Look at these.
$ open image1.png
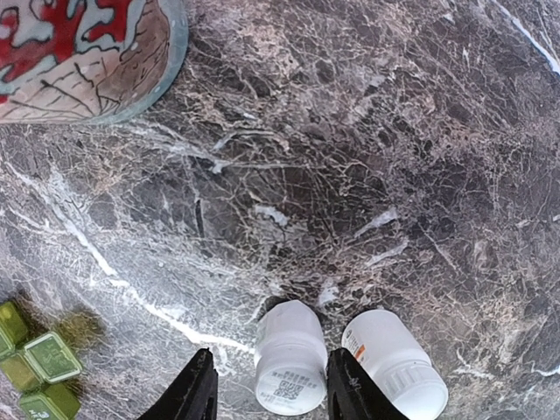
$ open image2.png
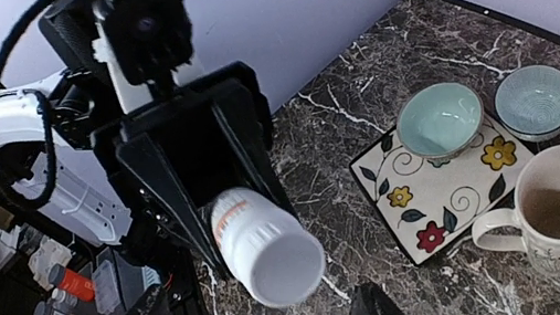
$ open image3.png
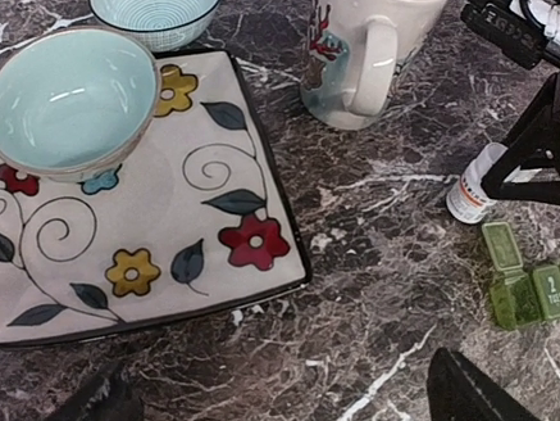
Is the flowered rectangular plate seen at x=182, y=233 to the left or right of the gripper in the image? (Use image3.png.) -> Left.
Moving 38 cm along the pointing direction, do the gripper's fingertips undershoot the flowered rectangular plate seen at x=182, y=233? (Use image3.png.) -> No.
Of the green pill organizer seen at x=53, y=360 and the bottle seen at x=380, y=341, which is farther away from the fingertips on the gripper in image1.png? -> The green pill organizer.
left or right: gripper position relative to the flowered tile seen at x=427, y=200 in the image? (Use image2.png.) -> Left.
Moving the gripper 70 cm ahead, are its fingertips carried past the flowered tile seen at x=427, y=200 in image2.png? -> Yes.
